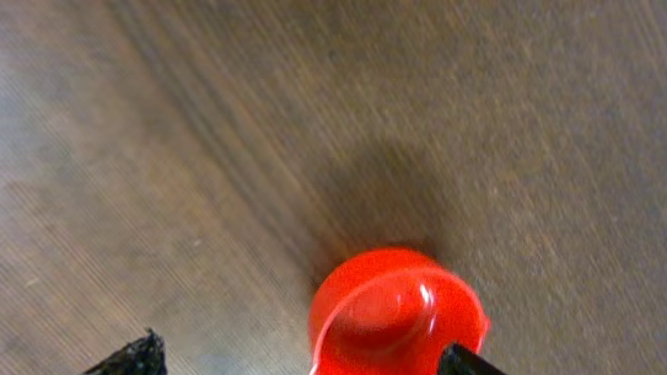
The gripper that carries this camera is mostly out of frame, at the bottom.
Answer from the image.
<question>how far ahead along the gripper direction is the scoop
Answer in cm. Round it. Tell me briefly.</question>
<answer>The scoop: 5 cm.</answer>
<question>Should the TCP slide left or right to align with the scoop? Tell me briefly.</question>
<answer>Right, that's it.</answer>
